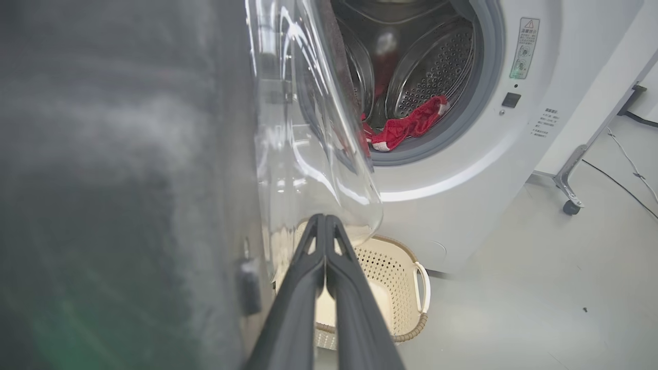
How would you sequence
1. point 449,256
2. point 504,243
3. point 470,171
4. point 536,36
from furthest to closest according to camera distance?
point 504,243, point 449,256, point 470,171, point 536,36

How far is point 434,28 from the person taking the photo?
1.923 ft

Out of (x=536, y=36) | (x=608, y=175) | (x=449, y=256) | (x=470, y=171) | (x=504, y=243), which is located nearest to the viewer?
(x=536, y=36)

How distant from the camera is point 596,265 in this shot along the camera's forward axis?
767 millimetres

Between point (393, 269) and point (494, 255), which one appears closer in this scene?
point (393, 269)

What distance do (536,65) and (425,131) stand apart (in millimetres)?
171

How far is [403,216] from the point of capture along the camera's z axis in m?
0.519

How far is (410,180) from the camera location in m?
0.473

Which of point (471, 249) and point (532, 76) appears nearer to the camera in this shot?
point (532, 76)

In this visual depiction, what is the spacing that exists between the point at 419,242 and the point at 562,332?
0.411 meters

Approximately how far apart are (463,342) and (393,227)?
11.07 inches

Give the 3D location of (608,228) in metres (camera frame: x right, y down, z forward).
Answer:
(1.094, 0.123, 0.923)

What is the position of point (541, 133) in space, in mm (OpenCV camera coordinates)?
(323, -98, 371)

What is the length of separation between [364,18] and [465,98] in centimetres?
38.5

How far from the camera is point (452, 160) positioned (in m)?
0.436

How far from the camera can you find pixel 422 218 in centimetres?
51.3

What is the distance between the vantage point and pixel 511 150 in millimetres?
394

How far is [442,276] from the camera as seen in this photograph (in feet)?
2.082

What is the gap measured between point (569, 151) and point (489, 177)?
81.2 cm

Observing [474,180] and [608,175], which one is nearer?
[474,180]

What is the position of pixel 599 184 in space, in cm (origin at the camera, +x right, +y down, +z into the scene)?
(132.3, -6.3, 116.5)

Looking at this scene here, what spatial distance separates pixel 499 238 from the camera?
776 millimetres

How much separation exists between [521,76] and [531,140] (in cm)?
9.9
